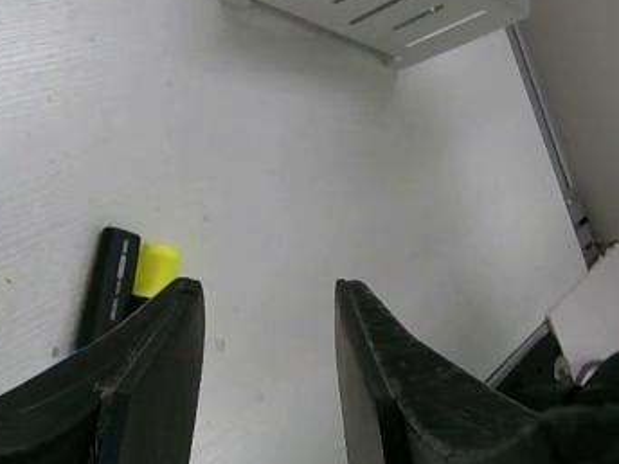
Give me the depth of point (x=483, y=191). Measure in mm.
668 millimetres
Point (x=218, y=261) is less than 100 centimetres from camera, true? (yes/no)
yes
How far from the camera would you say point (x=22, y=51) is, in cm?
39.3 centimetres
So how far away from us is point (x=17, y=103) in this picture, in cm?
38.6 centimetres
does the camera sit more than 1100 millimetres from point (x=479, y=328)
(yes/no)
no
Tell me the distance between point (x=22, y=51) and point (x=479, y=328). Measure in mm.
441 millimetres
